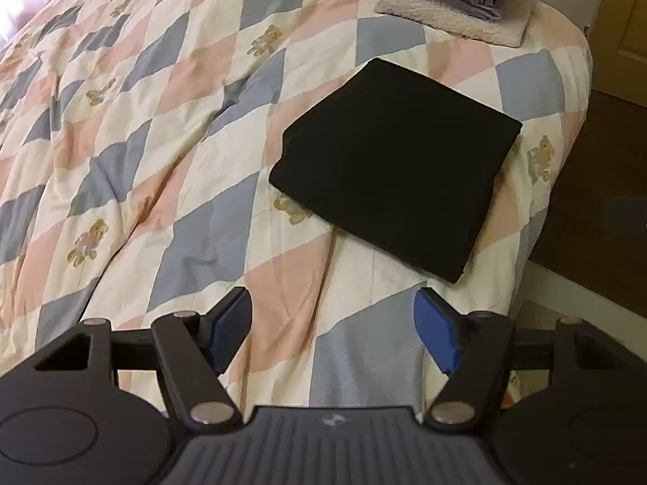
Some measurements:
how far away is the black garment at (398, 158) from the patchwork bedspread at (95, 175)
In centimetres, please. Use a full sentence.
Between the patchwork bedspread at (95, 175) and the black garment at (398, 158), the distance is 47.7 centimetres.
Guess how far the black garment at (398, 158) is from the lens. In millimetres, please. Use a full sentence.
Seen from the camera, the black garment at (398, 158) lies at a depth of 480 millimetres.
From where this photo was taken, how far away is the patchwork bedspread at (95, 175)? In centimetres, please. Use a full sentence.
The distance between the lens and the patchwork bedspread at (95, 175) is 59.1 centimetres.
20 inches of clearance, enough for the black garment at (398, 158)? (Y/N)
Y
